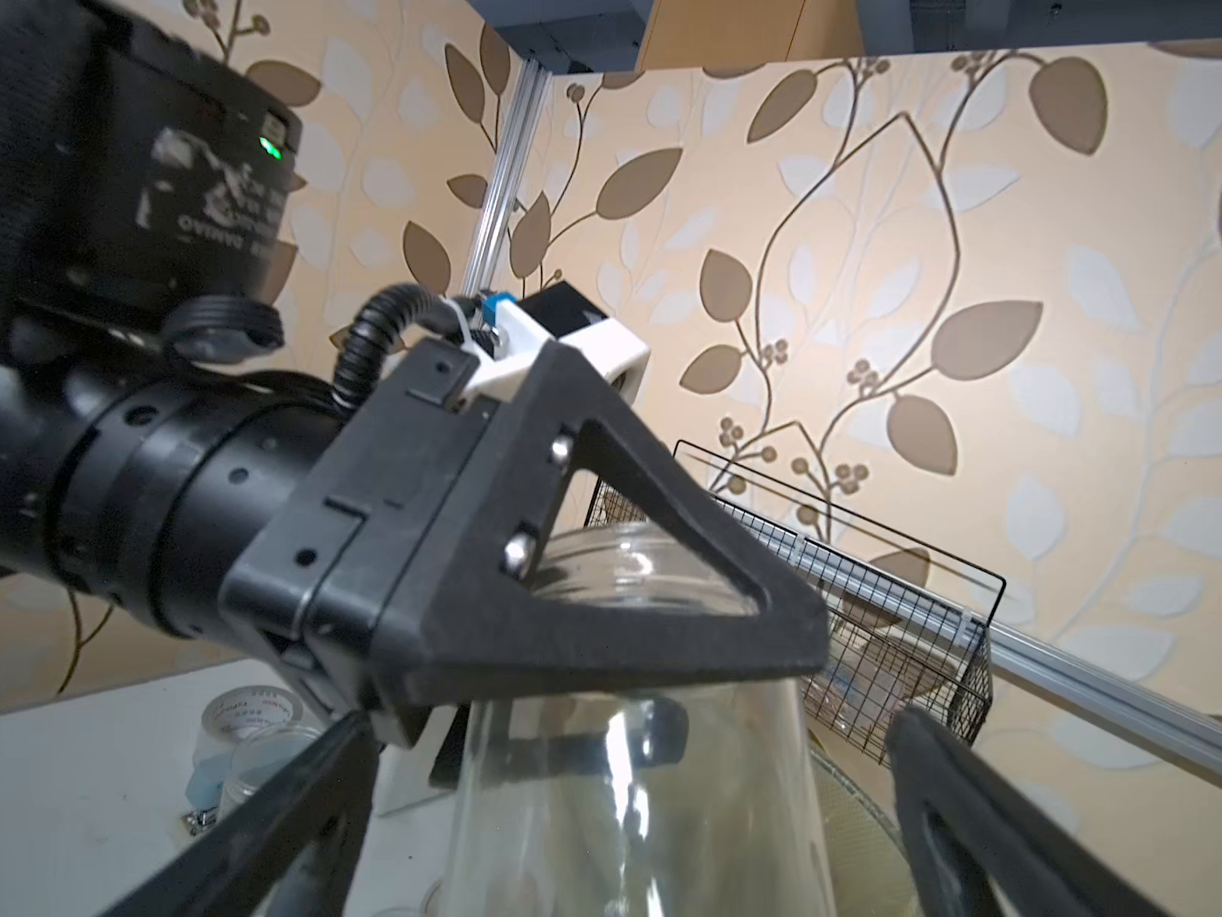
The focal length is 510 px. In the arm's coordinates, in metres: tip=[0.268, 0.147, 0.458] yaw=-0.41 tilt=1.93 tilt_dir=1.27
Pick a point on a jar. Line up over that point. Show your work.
Jar: pixel (612, 775)
Where the gripper would land: (630, 742)
Offset right in the picture ≈ -0.001 m
Offset up in the picture ≈ 0.003 m
Picture right, in the arm's axes = (cos(yaw), sin(yaw)) = (cos(-0.41), sin(-0.41)) = (0.917, -0.399)
Picture up, in the arm's axes = (-sin(yaw), cos(yaw)) = (0.399, 0.917)
Move = offset right × picture right + offset up × picture up = -0.001 × (0.917, -0.399) + 0.003 × (0.399, 0.917) = (0.000, 0.003) m
New position = tip + move = (0.268, 0.147) + (0.000, 0.003) = (0.268, 0.150) m
Distance to move = √(0.000² + 0.003²) = 0.003 m
Lined up to begin with (within 0.02 m)? 0.003 < 0.02, so yes
